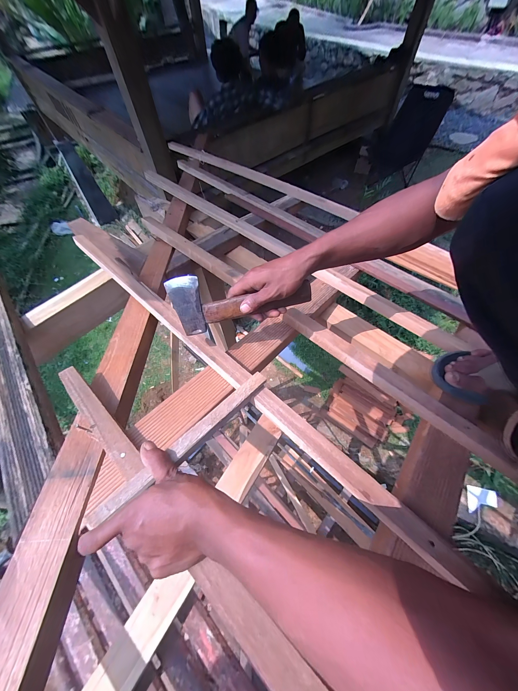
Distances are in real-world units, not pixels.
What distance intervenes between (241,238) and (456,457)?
74.1cm

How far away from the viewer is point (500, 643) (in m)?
0.125

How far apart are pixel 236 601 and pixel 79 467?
27.0 cm

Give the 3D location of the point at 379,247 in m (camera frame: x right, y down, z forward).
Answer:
(0.189, -0.153, 0.365)

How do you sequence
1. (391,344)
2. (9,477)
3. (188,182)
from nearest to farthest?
1. (9,477)
2. (391,344)
3. (188,182)

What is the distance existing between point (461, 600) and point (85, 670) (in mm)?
1268

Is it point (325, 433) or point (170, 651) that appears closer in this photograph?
point (170, 651)

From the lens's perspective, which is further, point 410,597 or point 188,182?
point 188,182

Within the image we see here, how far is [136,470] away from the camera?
1.046 ft

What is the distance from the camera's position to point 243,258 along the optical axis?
2.510ft

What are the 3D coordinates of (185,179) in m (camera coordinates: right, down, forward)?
(-0.338, -0.761, 1.073)

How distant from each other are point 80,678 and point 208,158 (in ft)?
6.458

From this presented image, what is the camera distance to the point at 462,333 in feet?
1.958

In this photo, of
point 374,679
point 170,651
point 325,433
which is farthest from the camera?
point 325,433

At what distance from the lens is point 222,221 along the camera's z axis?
76.9cm

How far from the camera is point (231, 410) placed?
36.1cm

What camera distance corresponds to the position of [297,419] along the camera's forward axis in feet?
1.241

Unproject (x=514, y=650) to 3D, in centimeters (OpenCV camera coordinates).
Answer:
(13.3, 15.8, 12.2)

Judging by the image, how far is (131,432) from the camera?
14.42 inches

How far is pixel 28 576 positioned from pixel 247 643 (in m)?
0.259

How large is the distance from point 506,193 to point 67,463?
62.8cm

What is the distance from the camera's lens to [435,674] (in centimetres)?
11.9

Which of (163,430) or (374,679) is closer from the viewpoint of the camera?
(374,679)
